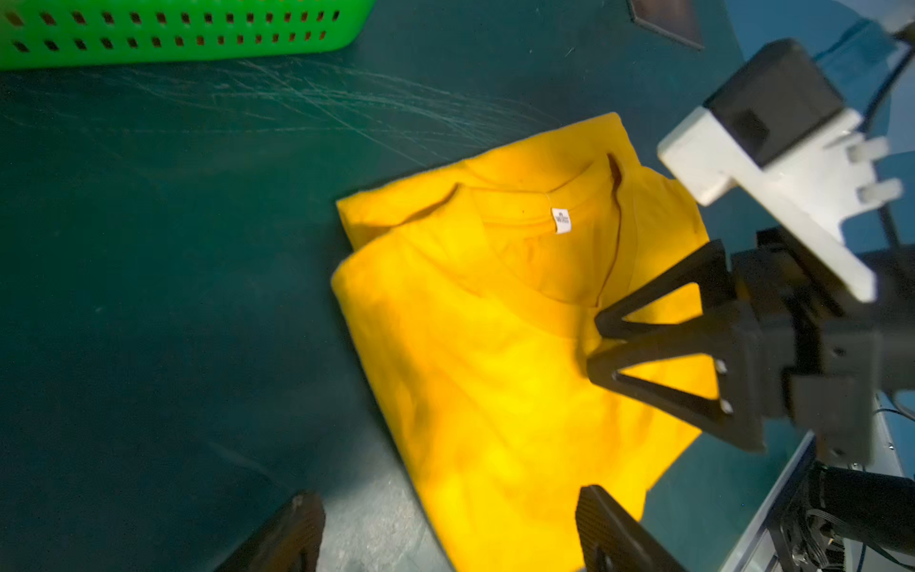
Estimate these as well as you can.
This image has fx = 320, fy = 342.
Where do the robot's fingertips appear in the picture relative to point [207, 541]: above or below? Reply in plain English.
In the picture, the robot's fingertips are above point [207, 541].
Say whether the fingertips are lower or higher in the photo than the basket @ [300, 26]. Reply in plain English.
The fingertips are lower in the photo.
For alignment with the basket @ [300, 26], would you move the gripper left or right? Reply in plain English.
With the gripper as reference, the basket @ [300, 26] sits to the left.
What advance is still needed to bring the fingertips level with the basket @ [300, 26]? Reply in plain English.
The axial distance from the jaws to the basket @ [300, 26] is 4.5 inches.
